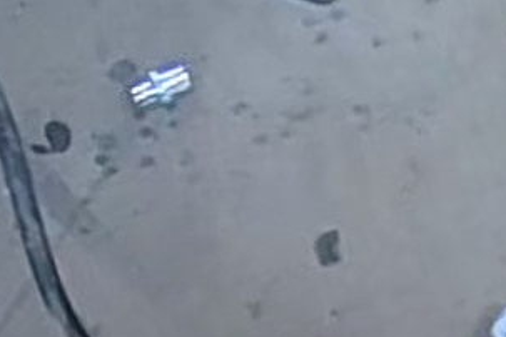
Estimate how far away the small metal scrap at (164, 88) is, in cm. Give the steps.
Opposite edges: (128, 95), (191, 78)
Physical span ≈ 4.1 cm
Span in pixels = √((191 - 128)² + (95 - 78)²) = 65 px
Focal length ≈ 1250 px
Depth = focal length · physical span / span in pixels = 1250 · 4.1 / 65 = 78.8 cm
